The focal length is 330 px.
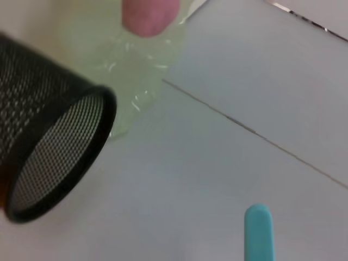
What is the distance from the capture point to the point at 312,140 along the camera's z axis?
19.22 inches

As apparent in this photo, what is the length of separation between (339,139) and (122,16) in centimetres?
37.3

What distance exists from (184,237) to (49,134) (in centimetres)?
19.6

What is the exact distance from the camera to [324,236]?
38.9cm

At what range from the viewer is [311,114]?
0.524m

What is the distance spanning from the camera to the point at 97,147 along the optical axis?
210 mm

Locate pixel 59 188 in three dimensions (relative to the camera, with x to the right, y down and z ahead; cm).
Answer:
(-7.1, 3.5, 19.9)

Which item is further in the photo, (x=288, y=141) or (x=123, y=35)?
(x=288, y=141)

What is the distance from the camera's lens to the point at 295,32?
2.221 feet

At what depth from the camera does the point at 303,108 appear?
0.529 m

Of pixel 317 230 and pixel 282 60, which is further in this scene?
pixel 282 60

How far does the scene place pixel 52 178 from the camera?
0.199m

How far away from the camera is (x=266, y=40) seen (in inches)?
24.92

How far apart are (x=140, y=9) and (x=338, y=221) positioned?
338mm

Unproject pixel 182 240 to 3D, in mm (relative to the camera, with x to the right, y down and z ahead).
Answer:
(5, 112, 342)

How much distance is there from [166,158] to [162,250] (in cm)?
11.2

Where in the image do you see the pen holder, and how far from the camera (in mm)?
(49, 147), 200 mm

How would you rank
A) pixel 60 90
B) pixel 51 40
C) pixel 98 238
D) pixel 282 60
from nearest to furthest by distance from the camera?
1. pixel 60 90
2. pixel 51 40
3. pixel 98 238
4. pixel 282 60
